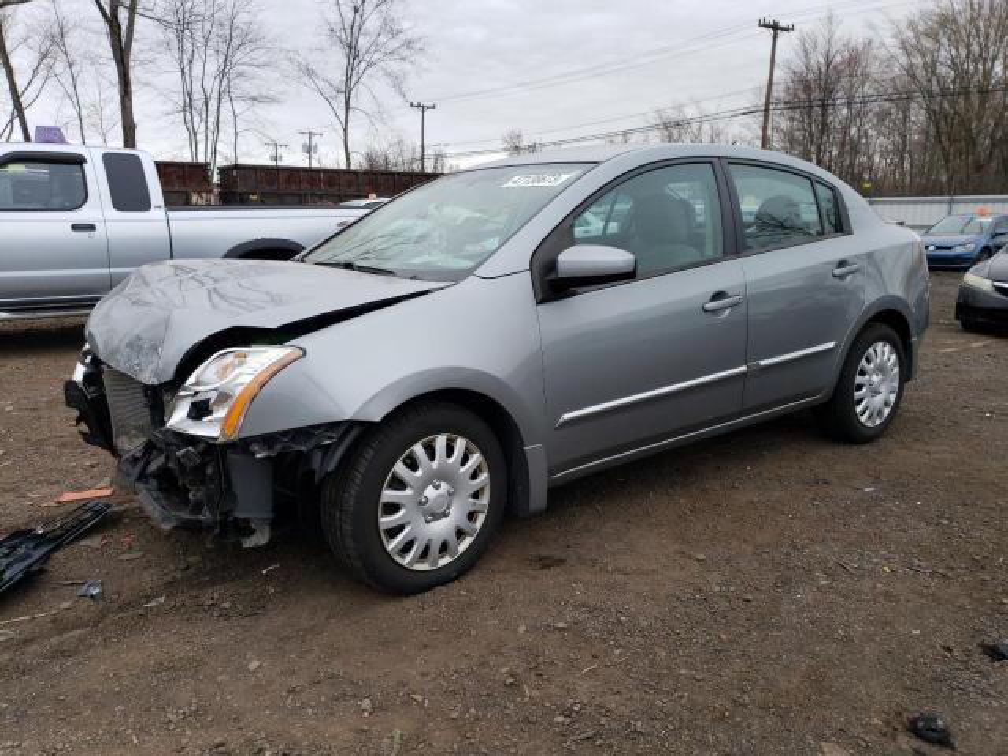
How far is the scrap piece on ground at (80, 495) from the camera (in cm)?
404.7
